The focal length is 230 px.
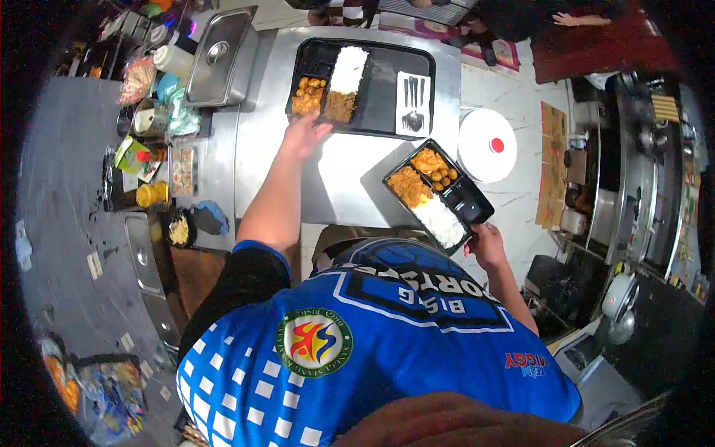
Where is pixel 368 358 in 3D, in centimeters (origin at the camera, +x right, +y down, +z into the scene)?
(0.2, 11.9, 17.5)

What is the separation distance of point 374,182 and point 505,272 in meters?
0.44

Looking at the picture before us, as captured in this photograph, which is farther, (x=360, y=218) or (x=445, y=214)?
(x=360, y=218)

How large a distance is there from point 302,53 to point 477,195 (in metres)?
0.64

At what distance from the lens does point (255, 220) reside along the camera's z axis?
385mm

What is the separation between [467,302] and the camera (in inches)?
10.47

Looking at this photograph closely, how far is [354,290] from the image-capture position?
0.25 metres

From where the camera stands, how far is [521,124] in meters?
1.33

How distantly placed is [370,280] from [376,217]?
1.550ft

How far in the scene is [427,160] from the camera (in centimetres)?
58.1

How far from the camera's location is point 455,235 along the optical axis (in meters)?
0.56

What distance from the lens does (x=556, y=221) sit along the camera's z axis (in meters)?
1.56

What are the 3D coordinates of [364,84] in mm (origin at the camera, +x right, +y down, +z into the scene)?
(-4, -404, 581)

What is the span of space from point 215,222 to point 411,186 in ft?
2.06

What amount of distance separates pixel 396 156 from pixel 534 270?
1.93 metres

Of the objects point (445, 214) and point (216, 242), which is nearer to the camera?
point (445, 214)

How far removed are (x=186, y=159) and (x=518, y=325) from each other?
3.039 feet

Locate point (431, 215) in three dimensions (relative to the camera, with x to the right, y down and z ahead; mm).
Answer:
(167, -18, 566)

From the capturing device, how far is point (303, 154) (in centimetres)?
51.7

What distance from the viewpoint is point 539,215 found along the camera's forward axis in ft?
5.00
